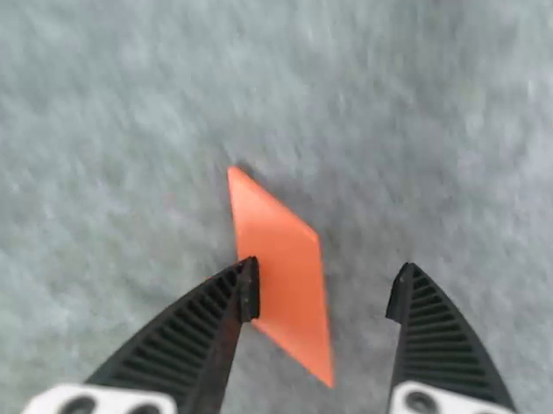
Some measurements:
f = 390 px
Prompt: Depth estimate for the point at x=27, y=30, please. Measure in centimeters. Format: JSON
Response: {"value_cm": 11.7}

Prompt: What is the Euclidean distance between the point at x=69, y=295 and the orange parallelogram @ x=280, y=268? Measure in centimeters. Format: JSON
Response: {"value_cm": 6.5}

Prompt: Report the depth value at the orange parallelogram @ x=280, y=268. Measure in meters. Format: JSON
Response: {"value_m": 0.121}

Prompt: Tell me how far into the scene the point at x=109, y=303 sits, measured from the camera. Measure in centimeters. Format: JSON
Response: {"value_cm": 12.5}

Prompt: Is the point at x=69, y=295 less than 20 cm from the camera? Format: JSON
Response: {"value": true}

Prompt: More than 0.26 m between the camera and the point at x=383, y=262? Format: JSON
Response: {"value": false}

